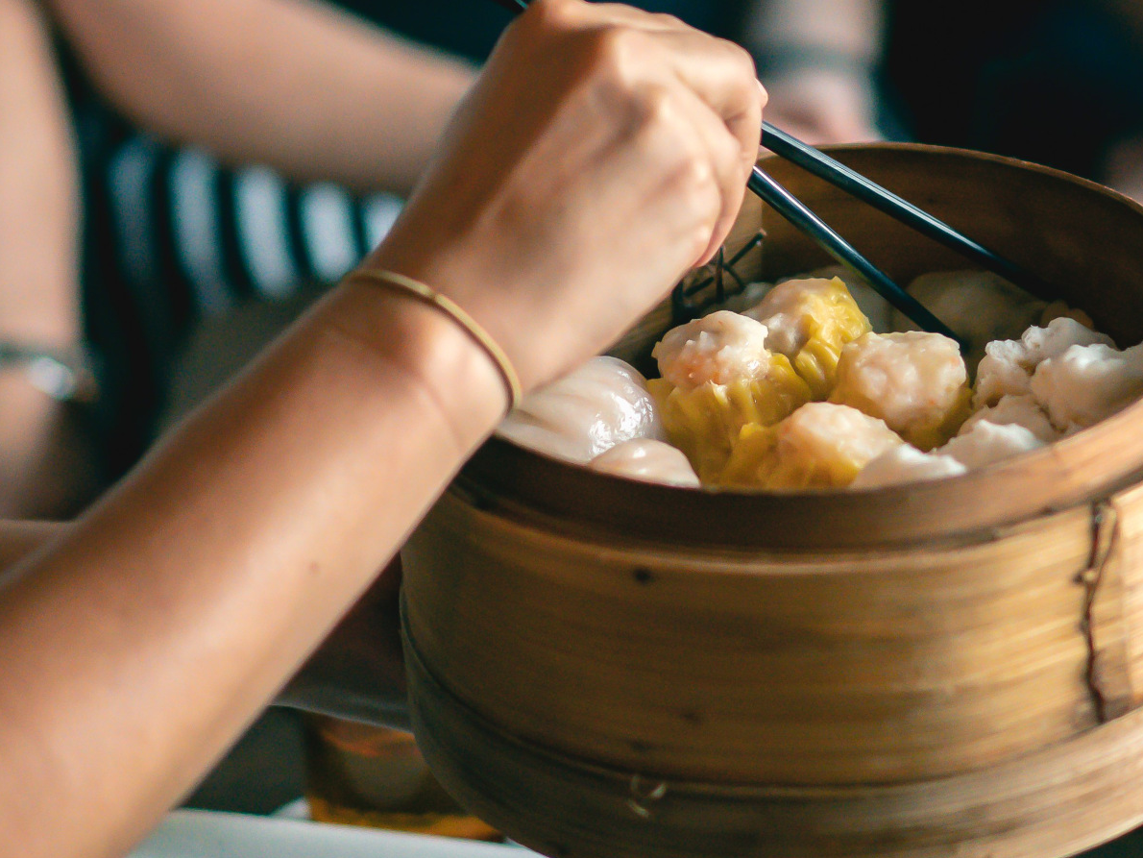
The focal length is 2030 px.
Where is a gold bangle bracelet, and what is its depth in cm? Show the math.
Location: (455, 315)
Edges: (353, 269), (522, 379)
Span in the image = sqrt((522 - 353)^2 + (379 - 269)^2) = 202 px
Actual span: about 4.2 cm
Depth = focal length * actual span / span in the image = 2030 * 4.2 / 202 = 42.2 cm
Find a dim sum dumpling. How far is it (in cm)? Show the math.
Location: (809, 448)
Edges: (722, 470), (892, 431)
Span in the image = sqrt((892 - 722)^2 + (470 - 431)^2) = 174 px
Actual span: about 4.1 cm
Depth = focal length * actual span / span in the image = 2030 * 4.1 / 174 = 47.8 cm
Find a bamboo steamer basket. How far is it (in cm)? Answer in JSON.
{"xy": [875, 603], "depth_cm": 41.6}
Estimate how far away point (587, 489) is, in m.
0.43
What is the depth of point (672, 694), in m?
0.43
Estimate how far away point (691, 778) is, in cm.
43.4
